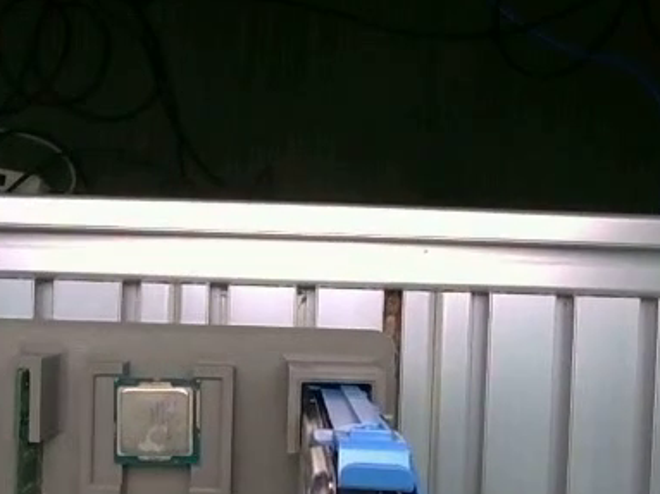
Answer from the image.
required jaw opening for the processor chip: 0.03 metres
